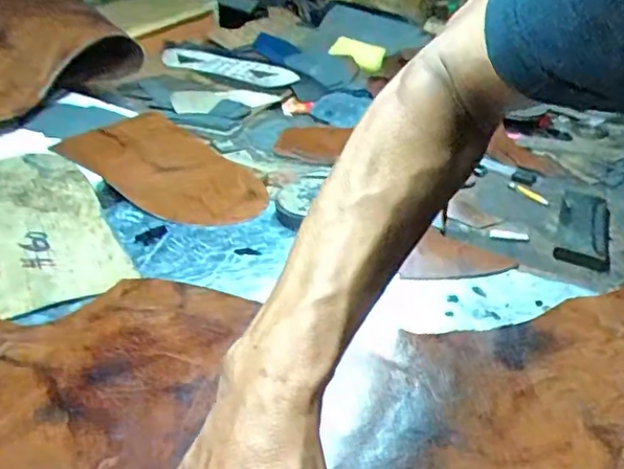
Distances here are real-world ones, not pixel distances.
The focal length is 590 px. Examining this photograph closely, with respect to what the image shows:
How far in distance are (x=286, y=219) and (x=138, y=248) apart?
157mm

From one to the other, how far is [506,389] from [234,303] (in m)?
0.24

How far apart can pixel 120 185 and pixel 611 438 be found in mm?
560

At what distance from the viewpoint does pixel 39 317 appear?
20.55 inches

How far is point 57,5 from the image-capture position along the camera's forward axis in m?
0.88

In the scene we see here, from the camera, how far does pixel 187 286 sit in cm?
56.0

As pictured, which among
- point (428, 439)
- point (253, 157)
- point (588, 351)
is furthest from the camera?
point (253, 157)

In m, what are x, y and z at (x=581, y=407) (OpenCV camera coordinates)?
(0.199, 0.128, 0.437)

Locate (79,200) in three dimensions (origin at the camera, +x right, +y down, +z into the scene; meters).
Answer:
(-0.258, -0.038, 0.656)

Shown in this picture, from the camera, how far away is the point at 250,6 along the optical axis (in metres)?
1.38

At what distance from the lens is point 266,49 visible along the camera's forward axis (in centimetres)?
119.9

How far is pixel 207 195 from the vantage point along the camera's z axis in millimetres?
703

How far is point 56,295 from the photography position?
1.779ft

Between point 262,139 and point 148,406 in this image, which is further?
point 262,139

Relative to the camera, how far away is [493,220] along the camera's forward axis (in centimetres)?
70.1

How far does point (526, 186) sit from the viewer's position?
0.77 meters

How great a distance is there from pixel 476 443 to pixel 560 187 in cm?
46.7

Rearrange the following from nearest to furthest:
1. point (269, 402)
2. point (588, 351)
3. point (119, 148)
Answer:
point (269, 402) → point (588, 351) → point (119, 148)

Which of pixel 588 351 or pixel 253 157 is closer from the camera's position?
pixel 588 351

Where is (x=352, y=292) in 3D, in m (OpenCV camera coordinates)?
(0.021, 0.030, 0.303)

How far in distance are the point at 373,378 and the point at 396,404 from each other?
3.0 cm

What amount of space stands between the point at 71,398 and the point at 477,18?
0.39 meters

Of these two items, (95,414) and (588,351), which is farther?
(588,351)
